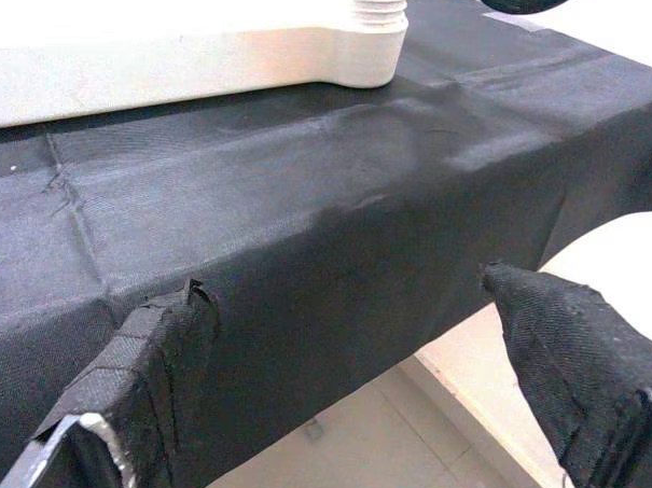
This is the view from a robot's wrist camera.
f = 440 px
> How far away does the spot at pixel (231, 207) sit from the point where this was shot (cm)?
18.0 cm
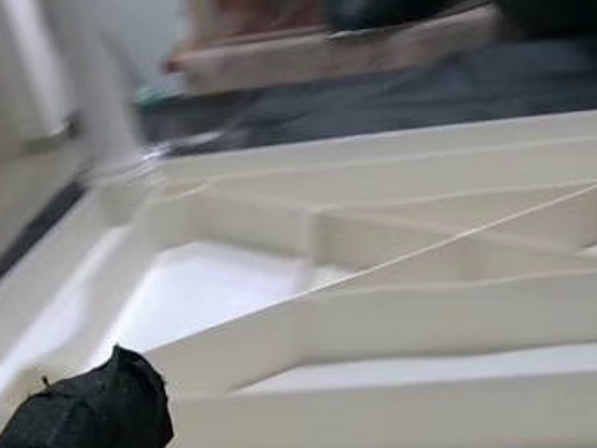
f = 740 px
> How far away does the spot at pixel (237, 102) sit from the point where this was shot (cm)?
76.1 cm
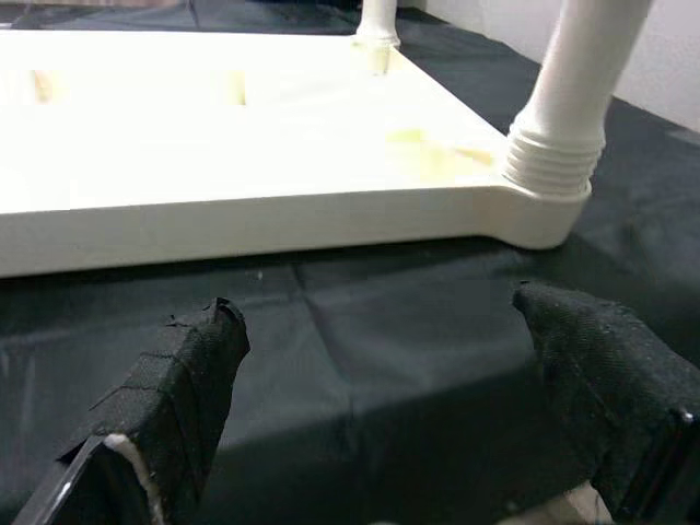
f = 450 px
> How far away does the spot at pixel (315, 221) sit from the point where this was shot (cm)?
23.8 cm
